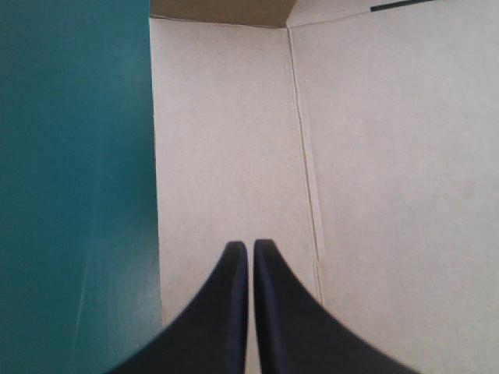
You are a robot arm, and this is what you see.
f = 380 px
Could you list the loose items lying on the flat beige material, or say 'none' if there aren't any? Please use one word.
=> None
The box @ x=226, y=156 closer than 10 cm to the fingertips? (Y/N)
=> N
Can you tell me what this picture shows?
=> A dark two-fingered gripper is held over a creased, light brown cardboard-like sheet beside a teal surface.
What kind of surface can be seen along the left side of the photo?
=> It is a smooth, plain dark teal surface.
